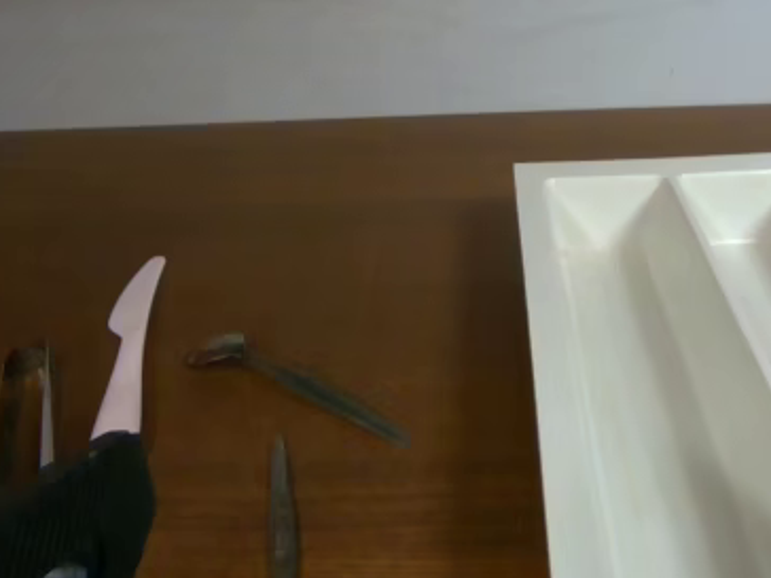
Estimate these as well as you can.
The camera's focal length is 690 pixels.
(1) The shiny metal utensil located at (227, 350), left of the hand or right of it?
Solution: Left.
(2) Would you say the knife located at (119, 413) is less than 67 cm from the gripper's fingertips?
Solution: Yes.
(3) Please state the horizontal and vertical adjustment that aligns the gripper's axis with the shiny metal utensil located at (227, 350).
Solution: 13.4 cm left; 14.8 cm down.
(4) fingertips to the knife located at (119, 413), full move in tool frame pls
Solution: 17.3 cm left; 15.4 cm down; 18.2 cm forward.
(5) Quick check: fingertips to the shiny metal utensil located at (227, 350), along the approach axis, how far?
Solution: 22.4 cm.
